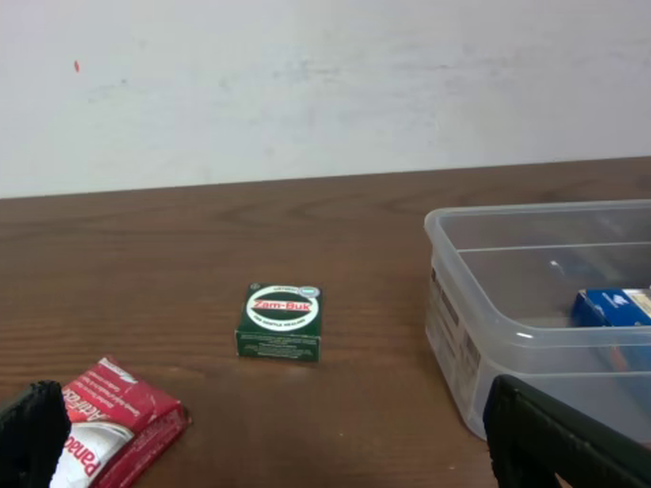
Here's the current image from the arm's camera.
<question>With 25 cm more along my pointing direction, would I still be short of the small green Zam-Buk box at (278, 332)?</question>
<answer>nope</answer>
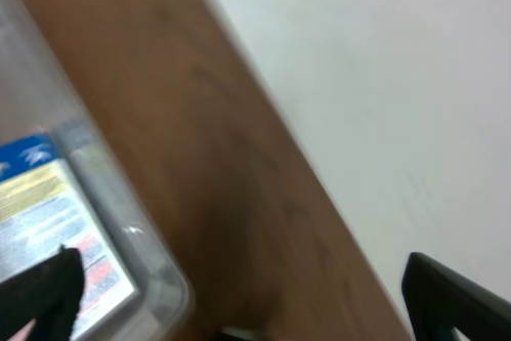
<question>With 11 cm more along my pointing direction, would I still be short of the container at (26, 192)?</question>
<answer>yep</answer>
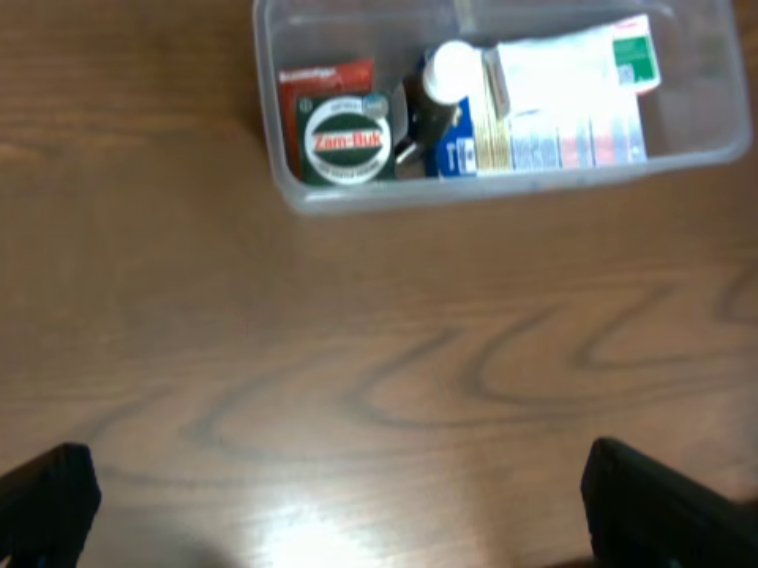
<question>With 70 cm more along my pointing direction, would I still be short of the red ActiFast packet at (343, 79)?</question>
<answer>nope</answer>
